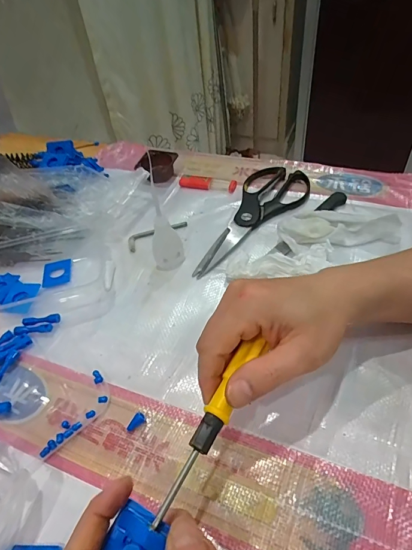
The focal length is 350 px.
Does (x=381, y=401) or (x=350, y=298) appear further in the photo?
(x=381, y=401)

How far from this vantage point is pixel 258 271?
35.6cm

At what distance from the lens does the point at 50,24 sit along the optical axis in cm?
88.7

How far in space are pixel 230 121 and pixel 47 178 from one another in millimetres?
1520

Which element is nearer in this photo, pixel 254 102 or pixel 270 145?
pixel 254 102

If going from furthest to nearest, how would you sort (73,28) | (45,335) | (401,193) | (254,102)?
(254,102)
(73,28)
(401,193)
(45,335)

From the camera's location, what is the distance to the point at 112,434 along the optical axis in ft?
0.924

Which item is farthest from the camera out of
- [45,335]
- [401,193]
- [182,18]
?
[182,18]

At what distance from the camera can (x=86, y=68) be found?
978 mm

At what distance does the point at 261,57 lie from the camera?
61.10 inches

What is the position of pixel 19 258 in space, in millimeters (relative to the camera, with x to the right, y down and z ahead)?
(-230, -20, 432)

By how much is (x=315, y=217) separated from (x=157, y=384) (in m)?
0.250

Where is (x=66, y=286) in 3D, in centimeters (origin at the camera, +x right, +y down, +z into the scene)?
(-15.9, 1.3, 39.8)

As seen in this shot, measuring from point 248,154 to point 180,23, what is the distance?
0.842 meters

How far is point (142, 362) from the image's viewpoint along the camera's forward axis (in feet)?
1.075

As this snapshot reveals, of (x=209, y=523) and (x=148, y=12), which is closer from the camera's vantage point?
(x=209, y=523)

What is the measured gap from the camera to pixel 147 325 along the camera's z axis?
35.3 centimetres

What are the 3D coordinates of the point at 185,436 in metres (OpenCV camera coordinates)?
(-0.016, 0.127, 0.275)

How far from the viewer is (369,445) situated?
10.20 inches

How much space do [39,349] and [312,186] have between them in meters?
0.391

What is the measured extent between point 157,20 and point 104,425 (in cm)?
118.6

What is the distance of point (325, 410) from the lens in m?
0.279

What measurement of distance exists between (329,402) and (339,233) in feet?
0.632
